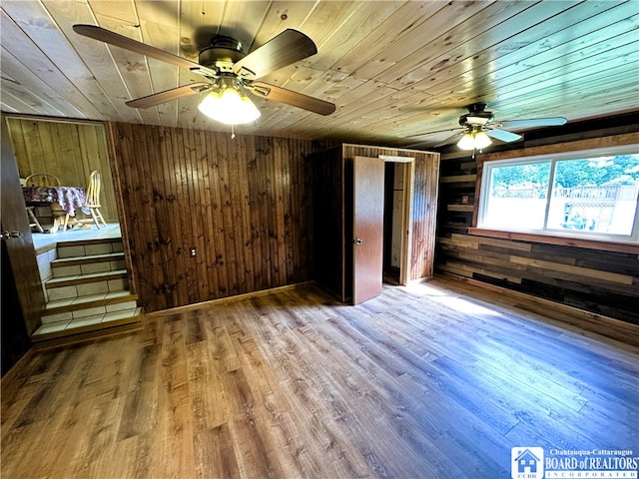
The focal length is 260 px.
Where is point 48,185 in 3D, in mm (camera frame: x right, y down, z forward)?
(-5283, -1061, 5016)

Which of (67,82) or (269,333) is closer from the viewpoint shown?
(67,82)

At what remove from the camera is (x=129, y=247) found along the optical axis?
3184 millimetres

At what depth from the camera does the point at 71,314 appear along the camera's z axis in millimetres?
2914

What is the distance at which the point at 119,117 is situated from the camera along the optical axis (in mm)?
2771

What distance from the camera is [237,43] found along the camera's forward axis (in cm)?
137

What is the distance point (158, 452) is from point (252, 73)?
2.29m

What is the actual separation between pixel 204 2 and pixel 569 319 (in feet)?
14.7

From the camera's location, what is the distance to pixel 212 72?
137 cm

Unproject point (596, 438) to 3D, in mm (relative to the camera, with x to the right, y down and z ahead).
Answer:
(1748, 1256, 1623)

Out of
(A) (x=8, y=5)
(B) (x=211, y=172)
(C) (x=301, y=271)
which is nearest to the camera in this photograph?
(A) (x=8, y=5)

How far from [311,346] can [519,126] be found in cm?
289

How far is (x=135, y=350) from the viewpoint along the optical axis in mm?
2641

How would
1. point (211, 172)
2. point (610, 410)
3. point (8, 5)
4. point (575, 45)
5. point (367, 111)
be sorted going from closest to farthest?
point (8, 5) < point (575, 45) < point (610, 410) < point (367, 111) < point (211, 172)

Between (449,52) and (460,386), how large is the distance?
239 centimetres

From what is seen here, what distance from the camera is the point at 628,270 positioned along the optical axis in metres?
2.84

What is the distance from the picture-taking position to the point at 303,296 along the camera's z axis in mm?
3994

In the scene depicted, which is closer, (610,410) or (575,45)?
(575,45)

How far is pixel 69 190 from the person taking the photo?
4094 mm

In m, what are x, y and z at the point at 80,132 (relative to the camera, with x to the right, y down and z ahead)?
(-4.82, -2.16, 5.18)

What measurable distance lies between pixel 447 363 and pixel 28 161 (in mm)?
7667

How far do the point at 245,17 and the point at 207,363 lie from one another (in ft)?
8.63
